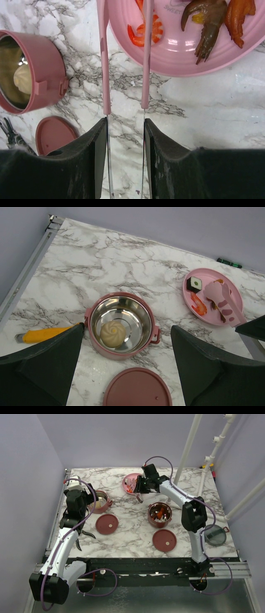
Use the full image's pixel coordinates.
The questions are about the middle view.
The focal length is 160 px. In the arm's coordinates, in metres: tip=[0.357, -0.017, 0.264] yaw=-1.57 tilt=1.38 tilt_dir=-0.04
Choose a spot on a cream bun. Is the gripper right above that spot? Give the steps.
Cream bun: pixel (112, 333)
Where the gripper would land: (107, 368)
Gap right in the image ≈ 0.003 m
Gap up in the image ≈ 0.067 m
Image right, in the arm's axes = (cos(yaw), sin(yaw)) = (cos(-1.57), sin(-1.57)) = (0.001, -1.000)
Image up, in the arm's axes = (-sin(yaw), cos(yaw)) = (1.000, 0.001)
Move = gap right × image right + gap up × image up = 0.003 × (0.001, -1.000) + 0.067 × (1.000, 0.001) = (0.067, -0.003) m
New position = tip + move = (0.357, -0.017) + (0.067, -0.003) = (0.424, -0.020) m
Distance to move = √(0.067² + (-0.003)²) = 0.067 m
Lined up (within 0.02 m)? 0.067 ≥ 0.02, so no
